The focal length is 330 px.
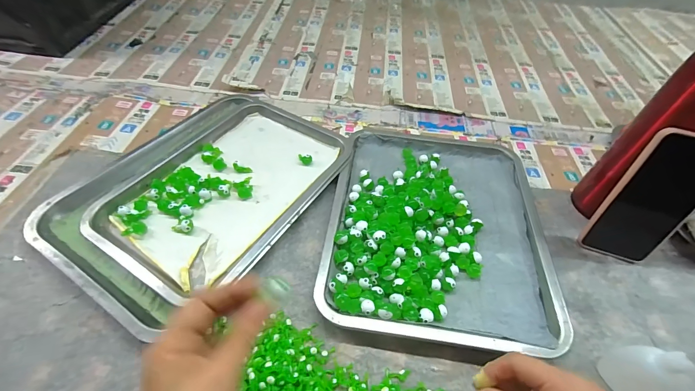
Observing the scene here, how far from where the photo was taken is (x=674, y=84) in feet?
1.122

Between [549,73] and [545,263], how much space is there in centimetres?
51.8

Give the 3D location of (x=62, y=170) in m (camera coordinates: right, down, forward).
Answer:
(-0.394, -0.034, 0.449)

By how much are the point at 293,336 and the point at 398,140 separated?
0.325m

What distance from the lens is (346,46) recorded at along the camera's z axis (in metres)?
0.722

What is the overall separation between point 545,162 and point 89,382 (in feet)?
2.058

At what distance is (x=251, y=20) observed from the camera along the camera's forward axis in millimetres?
771

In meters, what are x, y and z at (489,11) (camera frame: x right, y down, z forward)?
(0.384, -0.498, 0.878)

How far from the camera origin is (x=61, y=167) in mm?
453

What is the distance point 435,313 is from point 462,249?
0.294ft

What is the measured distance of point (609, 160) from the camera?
425mm

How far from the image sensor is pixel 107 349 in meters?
0.307

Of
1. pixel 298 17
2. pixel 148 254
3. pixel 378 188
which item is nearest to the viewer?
pixel 148 254

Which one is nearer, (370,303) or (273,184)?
(370,303)

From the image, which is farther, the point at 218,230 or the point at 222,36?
the point at 222,36

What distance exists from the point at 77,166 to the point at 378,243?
433mm

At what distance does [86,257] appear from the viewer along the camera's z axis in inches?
14.32

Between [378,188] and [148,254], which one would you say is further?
[378,188]

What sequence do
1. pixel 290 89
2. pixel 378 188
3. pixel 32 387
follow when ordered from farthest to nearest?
pixel 290 89
pixel 378 188
pixel 32 387

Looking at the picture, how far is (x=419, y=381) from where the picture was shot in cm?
30.7

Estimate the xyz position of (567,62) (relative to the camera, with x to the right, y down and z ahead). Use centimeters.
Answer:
(49.1, -29.6, 72.6)

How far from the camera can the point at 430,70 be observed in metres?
0.675

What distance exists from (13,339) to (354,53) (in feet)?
2.247
